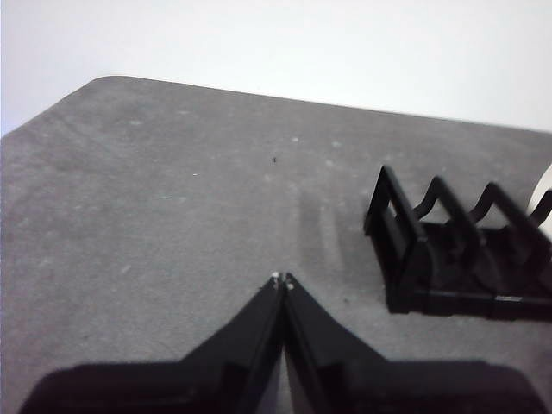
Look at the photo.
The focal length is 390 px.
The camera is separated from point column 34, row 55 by 0.722 metres.
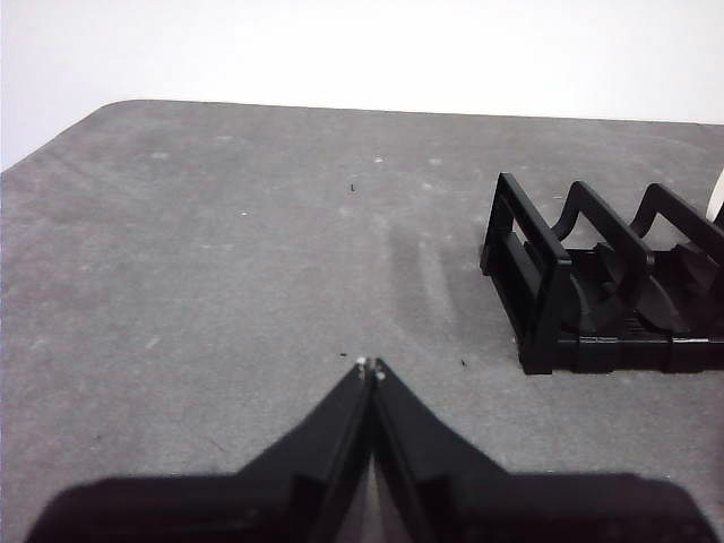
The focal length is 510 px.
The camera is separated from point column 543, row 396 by 0.292 metres.
